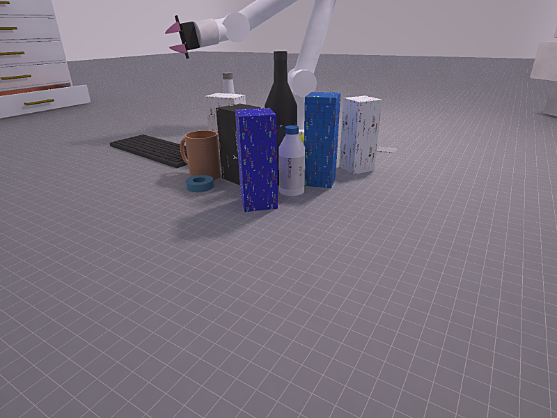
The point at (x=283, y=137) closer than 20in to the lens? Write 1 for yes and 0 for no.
0
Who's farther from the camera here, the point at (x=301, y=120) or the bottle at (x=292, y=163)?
point at (x=301, y=120)
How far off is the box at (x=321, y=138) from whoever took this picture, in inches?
32.6
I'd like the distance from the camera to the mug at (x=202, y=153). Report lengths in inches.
35.1
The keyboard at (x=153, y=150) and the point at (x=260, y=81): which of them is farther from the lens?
point at (x=260, y=81)
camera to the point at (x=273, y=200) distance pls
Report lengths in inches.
30.3
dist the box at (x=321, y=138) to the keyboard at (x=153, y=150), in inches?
22.1
